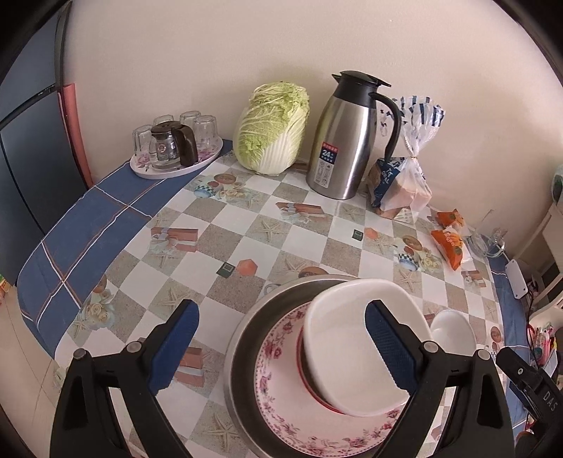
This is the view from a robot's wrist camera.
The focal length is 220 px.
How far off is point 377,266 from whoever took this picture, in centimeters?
approx. 34 centimeters
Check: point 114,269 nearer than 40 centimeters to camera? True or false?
true
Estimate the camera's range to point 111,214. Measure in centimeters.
approx. 35 centimeters
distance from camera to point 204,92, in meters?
approx. 0.50 meters
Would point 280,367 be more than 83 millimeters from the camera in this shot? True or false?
true
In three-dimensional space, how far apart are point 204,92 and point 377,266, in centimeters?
approx. 64 centimeters
